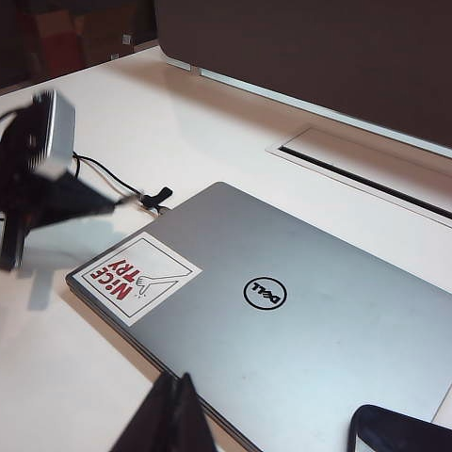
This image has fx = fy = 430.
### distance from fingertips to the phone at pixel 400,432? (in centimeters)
25 cm

